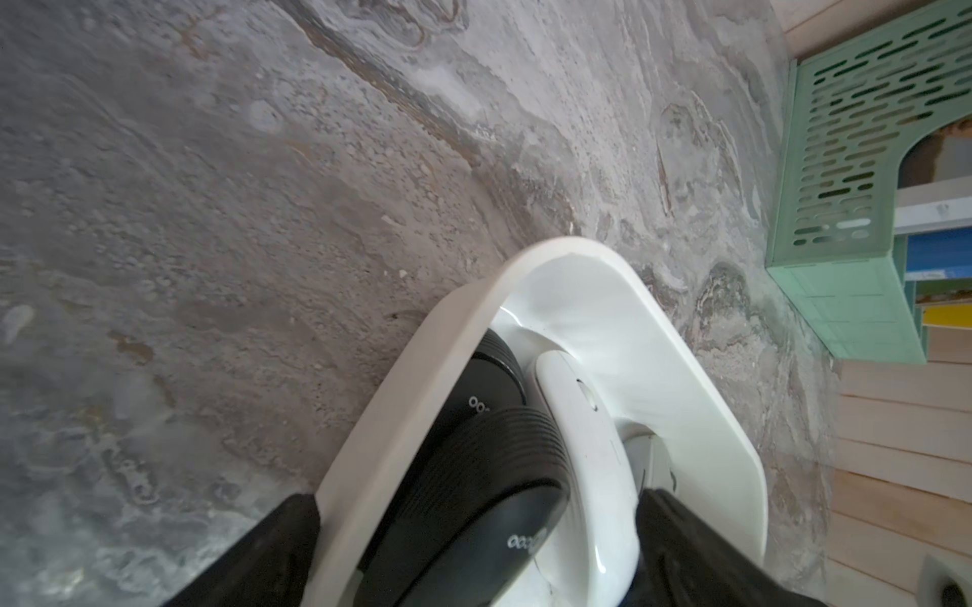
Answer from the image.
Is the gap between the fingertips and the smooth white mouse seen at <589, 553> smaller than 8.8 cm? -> Yep.
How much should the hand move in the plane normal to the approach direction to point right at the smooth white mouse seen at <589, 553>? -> Right: 4.3 cm / down: 4.8 cm.
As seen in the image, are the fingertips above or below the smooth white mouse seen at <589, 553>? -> Above.
